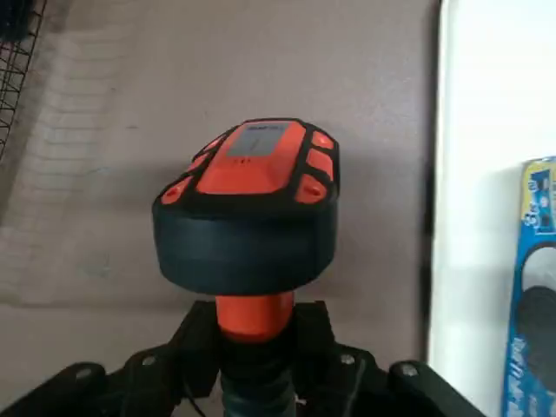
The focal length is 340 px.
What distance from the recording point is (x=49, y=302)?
275 millimetres

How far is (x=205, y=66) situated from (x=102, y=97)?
0.079 m

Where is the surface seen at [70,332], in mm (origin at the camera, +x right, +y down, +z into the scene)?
(-174, 100, 276)

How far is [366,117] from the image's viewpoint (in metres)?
0.200

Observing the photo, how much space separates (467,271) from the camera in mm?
203

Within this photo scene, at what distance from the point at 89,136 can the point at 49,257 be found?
10.6 cm

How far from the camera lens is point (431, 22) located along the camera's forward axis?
7.24 inches

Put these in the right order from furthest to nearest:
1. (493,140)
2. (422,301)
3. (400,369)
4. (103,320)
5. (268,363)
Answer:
(103,320) > (422,301) > (493,140) > (268,363) > (400,369)

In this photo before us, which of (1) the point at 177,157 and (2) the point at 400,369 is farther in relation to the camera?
(1) the point at 177,157

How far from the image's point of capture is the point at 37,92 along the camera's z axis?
0.792 ft

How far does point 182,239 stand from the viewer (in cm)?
8.7

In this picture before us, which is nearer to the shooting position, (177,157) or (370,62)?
(370,62)

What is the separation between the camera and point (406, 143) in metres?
0.198

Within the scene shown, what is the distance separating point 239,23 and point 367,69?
8.3 centimetres

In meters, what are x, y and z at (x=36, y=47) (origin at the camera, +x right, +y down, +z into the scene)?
(-0.172, -0.116, 0.235)

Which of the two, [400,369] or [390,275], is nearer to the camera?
[400,369]

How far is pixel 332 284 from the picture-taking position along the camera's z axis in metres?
0.222

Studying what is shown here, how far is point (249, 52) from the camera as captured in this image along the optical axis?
0.206 meters

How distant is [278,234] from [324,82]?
0.146m

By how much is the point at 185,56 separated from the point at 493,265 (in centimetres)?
23.1

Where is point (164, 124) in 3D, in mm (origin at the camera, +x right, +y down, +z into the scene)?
(-78, -59, 226)

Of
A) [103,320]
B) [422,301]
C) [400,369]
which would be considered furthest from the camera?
[103,320]

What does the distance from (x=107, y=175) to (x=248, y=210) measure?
7.80 inches
